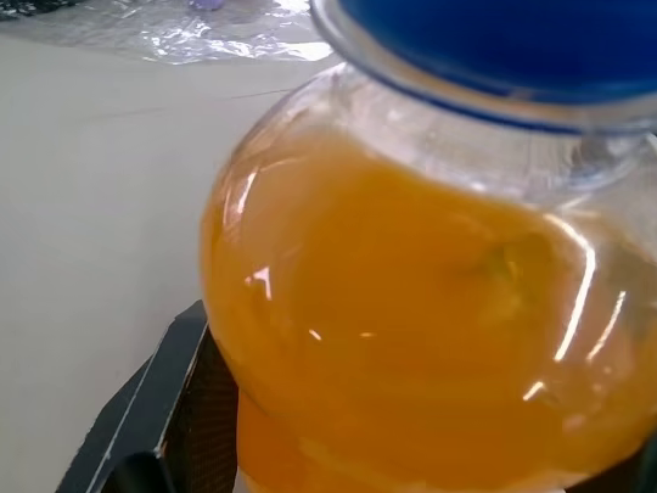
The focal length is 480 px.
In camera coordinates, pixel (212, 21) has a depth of 32 cm.
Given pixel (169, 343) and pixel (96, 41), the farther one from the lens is pixel (96, 41).
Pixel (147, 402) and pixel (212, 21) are 32 cm apart.
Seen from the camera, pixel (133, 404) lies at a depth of 6 cm.
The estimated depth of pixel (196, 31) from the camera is 32 cm.
